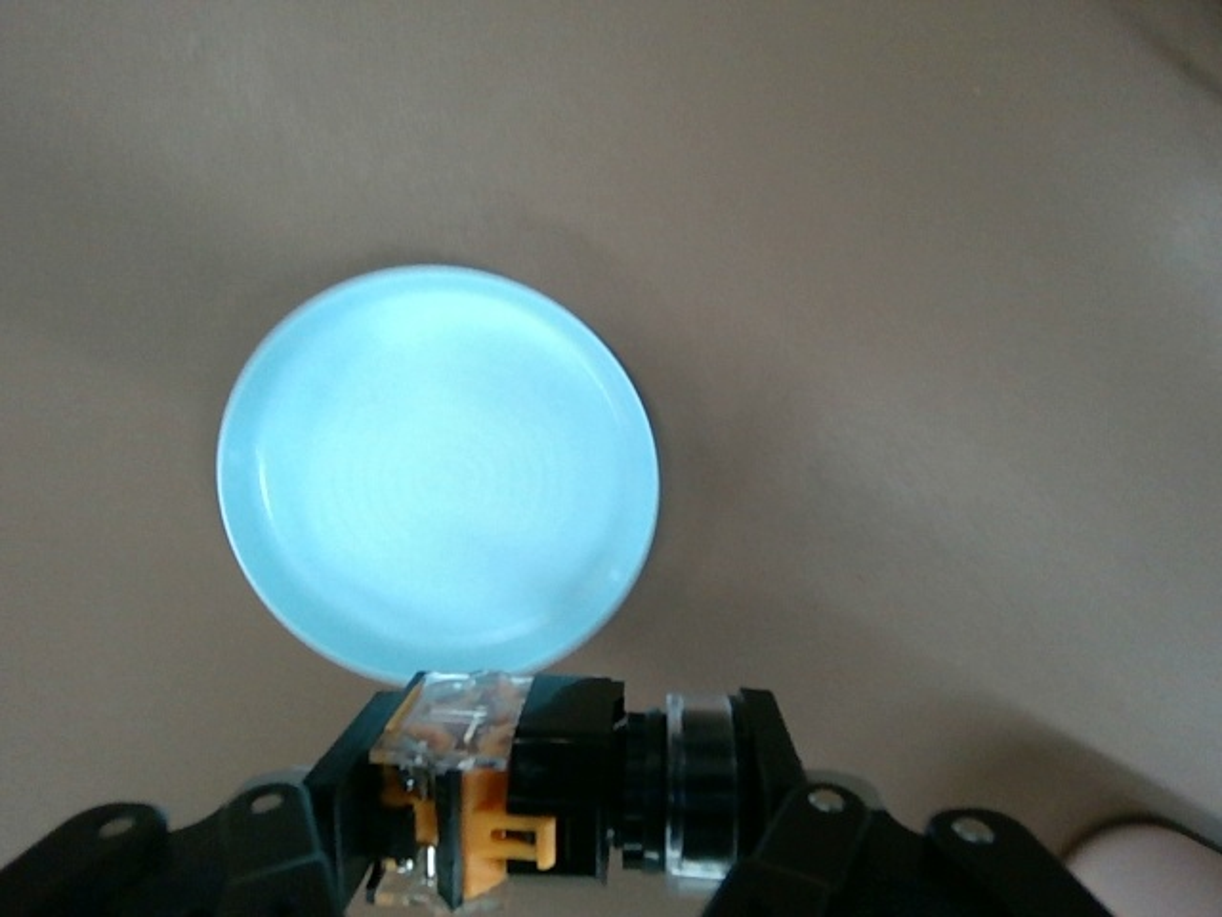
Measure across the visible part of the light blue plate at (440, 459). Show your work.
True span ≈ 18.3 cm
Edges: (218, 491), (654, 451)
Apparent span = √((654 - 218)² + (491 - 451)²) = 438 px
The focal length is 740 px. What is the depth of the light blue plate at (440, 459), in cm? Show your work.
Distance from the camera = focal length × true span / apparent span = 740 × 18.3 / 438 = 30.9 cm
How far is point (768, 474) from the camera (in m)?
0.348
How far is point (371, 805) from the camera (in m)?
0.130
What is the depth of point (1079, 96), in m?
0.320
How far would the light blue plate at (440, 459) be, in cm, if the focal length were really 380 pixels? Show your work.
Distance from the camera = focal length × true span / apparent span = 380 × 18.3 / 438 = 15.9 cm
